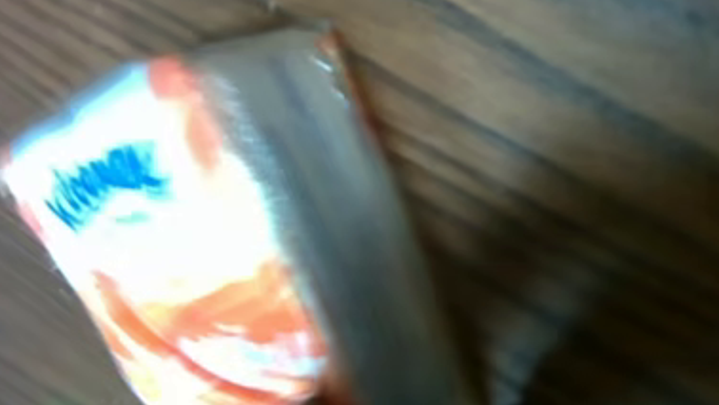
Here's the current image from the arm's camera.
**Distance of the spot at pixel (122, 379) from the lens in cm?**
17.8 centimetres

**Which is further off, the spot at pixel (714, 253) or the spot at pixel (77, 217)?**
the spot at pixel (77, 217)

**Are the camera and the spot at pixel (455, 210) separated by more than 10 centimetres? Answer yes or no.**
no

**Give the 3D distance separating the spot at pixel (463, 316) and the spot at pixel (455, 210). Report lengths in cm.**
1.8 centimetres

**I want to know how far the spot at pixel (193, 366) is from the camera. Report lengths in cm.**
9.4 centimetres

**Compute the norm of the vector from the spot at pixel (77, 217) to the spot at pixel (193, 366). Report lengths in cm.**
2.7 centimetres

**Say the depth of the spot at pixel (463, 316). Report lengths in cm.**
9.2 centimetres

